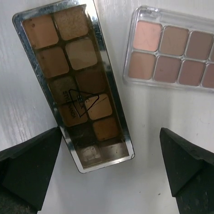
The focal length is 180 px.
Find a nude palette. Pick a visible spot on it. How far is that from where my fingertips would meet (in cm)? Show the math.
Where the fingertips would meet: at (109, 131), depth ≈ 14.9 cm
Nude palette: at (189, 52), depth ≈ 13.6 cm
Forward = object depth − fingertip depth = 13.6 − 14.9 = -1.3 cm
Right of the fingertips ≈ 6.2 cm
Down from the fingertips ≈ -6.2 cm
Total distance = √(forward² + right² + down²) = √((-1.3)² + 6.2² + (-6.2)²) = 8.9 cm
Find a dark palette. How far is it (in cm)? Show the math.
Position in the image: (76, 87)
Edges: (45, 94), (113, 76)
Span in the image = √((113 − 45)² + (94 − 76)²) = 70 px
Actual span ≈ 5.2 cm
Depth = focal length × actual span ÷ span in the image = 180 × 5.2 ÷ 70 = 13.4 cm
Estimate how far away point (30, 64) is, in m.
0.123
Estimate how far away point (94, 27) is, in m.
0.120
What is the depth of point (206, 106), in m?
0.159
